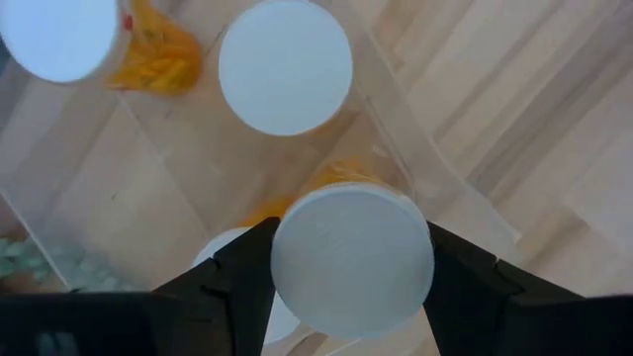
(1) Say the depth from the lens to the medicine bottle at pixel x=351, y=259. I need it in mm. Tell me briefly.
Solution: Around 82 millimetres.
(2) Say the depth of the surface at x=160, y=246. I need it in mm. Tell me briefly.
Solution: Around 190 millimetres.
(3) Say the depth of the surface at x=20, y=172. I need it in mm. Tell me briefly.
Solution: Around 189 millimetres.
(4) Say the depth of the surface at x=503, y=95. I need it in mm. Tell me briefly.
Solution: Around 167 millimetres.
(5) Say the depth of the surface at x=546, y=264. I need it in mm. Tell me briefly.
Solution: Around 178 millimetres.
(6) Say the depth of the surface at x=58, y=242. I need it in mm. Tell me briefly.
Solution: Around 194 millimetres.
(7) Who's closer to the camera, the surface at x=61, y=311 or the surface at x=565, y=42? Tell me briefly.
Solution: Going with the surface at x=61, y=311.
